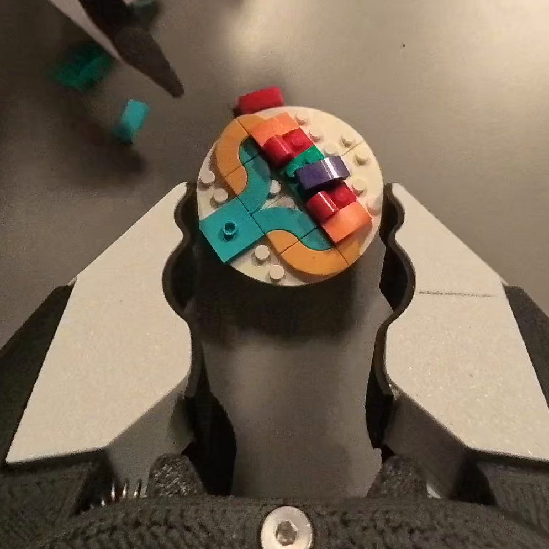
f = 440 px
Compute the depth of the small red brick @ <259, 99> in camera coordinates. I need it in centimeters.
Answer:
16.8 cm
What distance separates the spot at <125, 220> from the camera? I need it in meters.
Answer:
0.170 m
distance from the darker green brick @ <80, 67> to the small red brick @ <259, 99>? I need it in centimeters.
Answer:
7.3 cm
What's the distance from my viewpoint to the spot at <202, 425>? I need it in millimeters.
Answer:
157 mm
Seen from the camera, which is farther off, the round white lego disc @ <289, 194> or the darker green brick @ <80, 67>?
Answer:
the darker green brick
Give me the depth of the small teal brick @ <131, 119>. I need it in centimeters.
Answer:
17.2 cm
